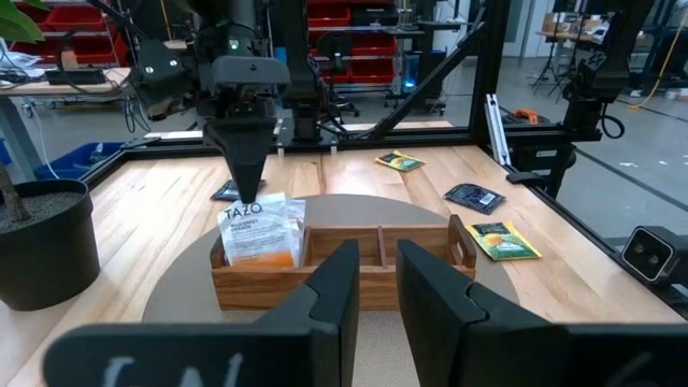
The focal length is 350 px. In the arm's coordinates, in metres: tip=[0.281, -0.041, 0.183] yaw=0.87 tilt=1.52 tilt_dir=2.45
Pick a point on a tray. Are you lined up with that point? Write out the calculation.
Tray: pixel (374, 290)
Spot straight below the gripper: below the picture
Error right in the picture ≈ 0.014 m
Error up in the picture ≈ 0.171 m
Picture right, in the arm's axes = (cos(yaw), sin(yaw)) = (cos(0.87), sin(0.87)) = (0.645, 0.764)
Picture up, in the arm's axes = (-sin(yaw), cos(yaw)) = (-0.764, 0.645)
Move = error right × picture right + error up × picture up = 0.014 × (0.645, 0.764) + 0.171 × (-0.764, 0.645) = (-0.122, 0.121) m
Goal = tip + move = (0.281, -0.041) + (-0.122, 0.121) = (0.159, 0.080) m
Distance to move = √((-0.122)² + 0.121²) = 0.172 m
Lined up (within 0.02 m)? 0.172 ≥ 0.02, so no
